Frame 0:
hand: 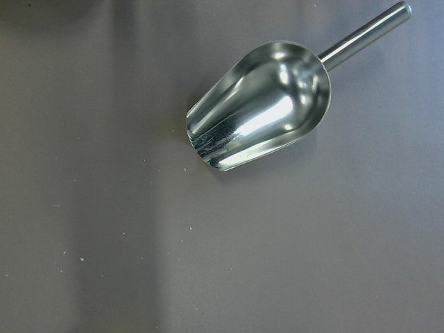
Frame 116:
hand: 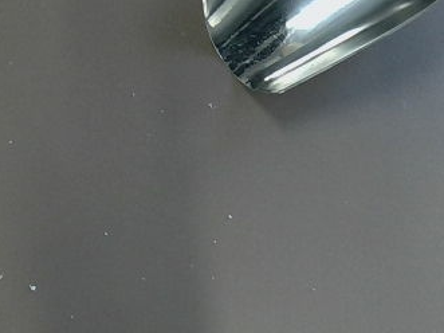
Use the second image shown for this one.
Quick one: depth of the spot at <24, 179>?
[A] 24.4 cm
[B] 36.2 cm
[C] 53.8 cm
B

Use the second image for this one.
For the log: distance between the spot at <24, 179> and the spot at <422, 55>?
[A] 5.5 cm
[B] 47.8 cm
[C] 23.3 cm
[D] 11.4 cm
C

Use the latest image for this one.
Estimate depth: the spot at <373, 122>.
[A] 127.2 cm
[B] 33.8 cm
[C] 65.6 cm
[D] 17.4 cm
B

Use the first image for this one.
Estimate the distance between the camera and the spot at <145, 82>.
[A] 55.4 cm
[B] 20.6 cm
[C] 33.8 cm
C

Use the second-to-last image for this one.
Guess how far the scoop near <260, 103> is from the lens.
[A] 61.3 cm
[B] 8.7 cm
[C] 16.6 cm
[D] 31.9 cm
D

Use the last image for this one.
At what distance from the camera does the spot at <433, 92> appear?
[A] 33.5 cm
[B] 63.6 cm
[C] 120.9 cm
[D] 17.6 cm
A

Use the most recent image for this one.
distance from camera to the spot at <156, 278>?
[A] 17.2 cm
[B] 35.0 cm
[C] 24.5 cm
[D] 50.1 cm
B

